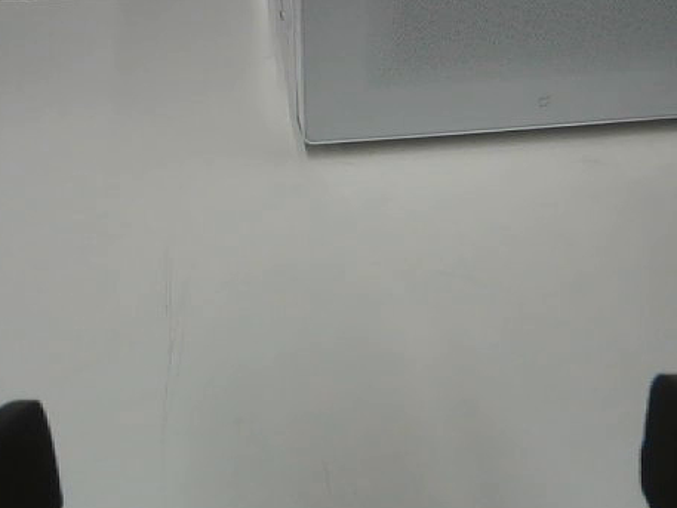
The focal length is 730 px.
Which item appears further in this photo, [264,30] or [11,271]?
[264,30]

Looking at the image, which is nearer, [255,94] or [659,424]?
[659,424]

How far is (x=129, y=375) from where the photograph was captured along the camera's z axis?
1.386 ft

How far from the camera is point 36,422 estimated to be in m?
0.116

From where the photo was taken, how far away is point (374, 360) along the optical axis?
16.95 inches

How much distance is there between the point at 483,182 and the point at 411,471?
0.760 feet

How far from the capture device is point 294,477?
0.383 meters

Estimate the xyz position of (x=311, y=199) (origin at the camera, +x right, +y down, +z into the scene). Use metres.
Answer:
(-0.019, -0.039, 0.518)

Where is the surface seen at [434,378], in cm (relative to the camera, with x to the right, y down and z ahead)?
(5.6, 7.2, 42.4)

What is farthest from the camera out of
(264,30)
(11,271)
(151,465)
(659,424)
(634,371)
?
(264,30)

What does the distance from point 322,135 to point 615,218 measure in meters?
0.214

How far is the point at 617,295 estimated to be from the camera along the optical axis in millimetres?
464

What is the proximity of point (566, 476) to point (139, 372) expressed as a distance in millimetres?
243

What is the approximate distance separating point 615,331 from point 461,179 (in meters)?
0.156

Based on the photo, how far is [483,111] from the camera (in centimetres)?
53.0

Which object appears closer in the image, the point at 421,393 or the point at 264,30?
the point at 421,393

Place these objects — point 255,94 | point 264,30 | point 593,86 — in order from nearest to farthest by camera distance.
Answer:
point 593,86 → point 255,94 → point 264,30

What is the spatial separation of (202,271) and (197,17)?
30.2 cm

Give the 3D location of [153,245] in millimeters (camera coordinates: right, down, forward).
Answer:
(-123, -6, 488)

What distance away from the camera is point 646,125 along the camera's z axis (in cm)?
57.7

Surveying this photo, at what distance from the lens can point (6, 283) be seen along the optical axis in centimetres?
46.5

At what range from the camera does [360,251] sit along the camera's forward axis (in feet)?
1.597

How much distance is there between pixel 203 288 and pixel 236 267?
0.085ft
